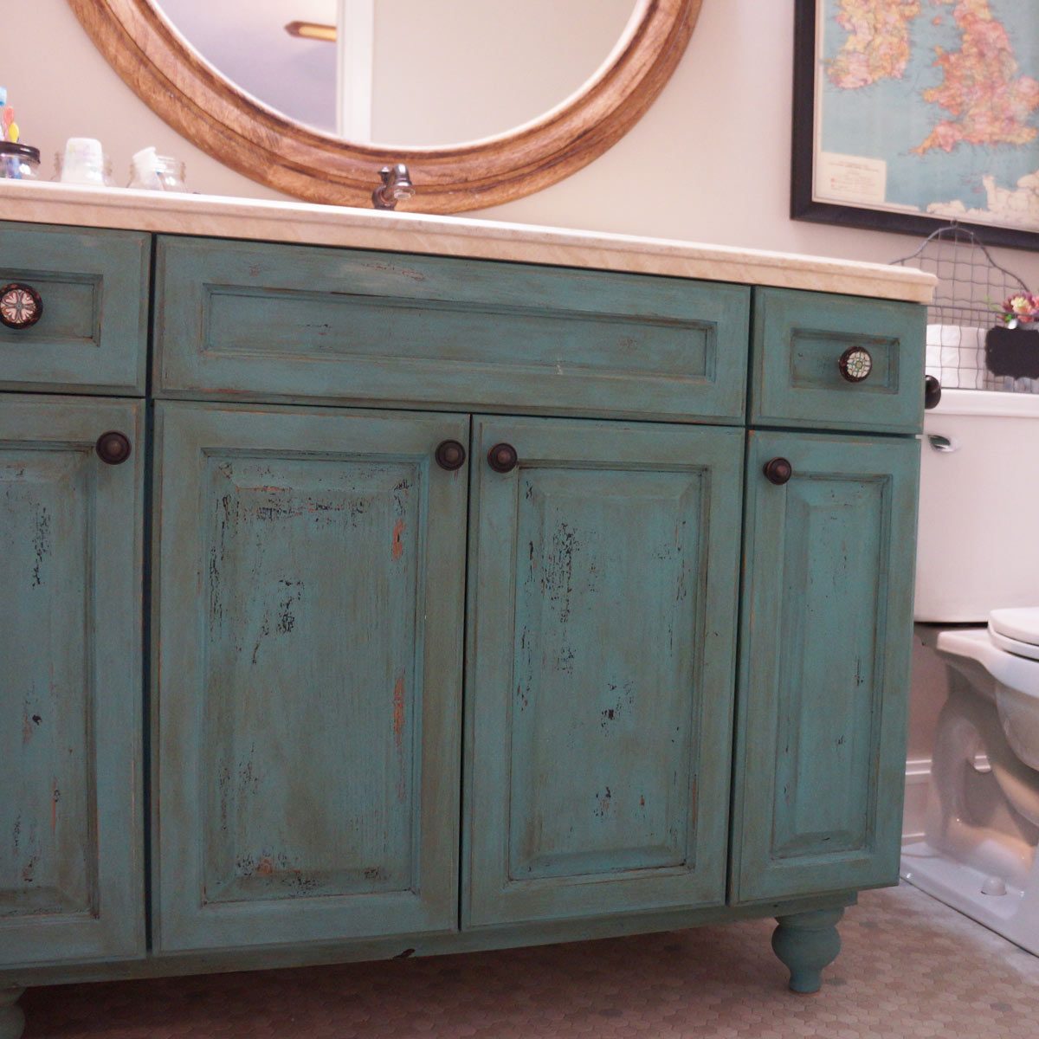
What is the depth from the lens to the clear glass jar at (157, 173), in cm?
124.9
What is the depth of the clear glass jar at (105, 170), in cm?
124.7
